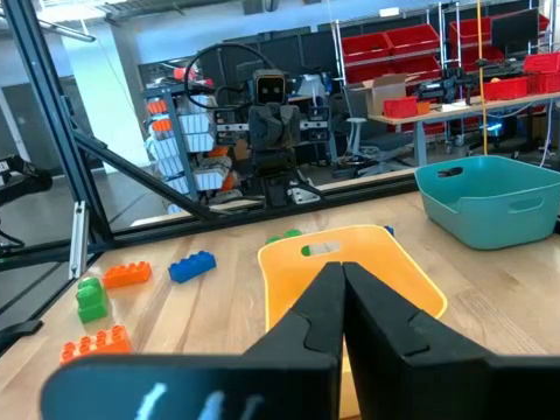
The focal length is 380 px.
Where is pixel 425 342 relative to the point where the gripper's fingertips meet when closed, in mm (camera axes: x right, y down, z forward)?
(6, 2, -49)

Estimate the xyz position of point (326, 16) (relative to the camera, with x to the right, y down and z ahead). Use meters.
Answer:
(0.508, -2.108, 4.074)

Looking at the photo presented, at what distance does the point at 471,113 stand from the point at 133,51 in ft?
12.481

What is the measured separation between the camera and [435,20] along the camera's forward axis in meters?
3.645

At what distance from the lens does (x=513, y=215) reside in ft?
1.414

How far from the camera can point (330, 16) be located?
406.6cm

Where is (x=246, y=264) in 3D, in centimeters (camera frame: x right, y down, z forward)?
(-4.8, 8.1, 56.6)

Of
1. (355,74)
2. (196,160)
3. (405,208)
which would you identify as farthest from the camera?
(355,74)

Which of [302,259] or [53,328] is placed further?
[53,328]

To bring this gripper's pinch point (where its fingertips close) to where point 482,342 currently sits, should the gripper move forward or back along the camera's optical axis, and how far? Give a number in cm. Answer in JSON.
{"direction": "forward", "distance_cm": 20.6}

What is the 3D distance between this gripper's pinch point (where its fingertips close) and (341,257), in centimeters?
31.5

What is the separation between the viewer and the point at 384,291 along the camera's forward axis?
0.082 meters

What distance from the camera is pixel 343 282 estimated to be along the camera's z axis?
0.088 m

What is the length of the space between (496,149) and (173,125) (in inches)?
122.64

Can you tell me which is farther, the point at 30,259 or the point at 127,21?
the point at 127,21

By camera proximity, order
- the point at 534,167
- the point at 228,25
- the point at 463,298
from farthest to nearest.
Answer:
1. the point at 228,25
2. the point at 534,167
3. the point at 463,298

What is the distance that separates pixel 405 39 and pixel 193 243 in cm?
355.0

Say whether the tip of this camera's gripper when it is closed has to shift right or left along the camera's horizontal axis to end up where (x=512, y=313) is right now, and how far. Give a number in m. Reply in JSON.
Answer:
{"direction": "right", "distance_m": 0.203}

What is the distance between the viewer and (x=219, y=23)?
13.978ft

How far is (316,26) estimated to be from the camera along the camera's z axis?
4085 mm

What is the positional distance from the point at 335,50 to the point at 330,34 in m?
0.171

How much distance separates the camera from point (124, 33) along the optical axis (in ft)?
14.367

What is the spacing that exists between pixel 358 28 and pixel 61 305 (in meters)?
4.070

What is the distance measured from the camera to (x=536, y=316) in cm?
32.9

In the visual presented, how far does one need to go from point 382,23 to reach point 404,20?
225 millimetres

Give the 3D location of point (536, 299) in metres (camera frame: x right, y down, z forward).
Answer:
(0.252, 0.088, 0.351)

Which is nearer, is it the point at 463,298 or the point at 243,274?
the point at 463,298
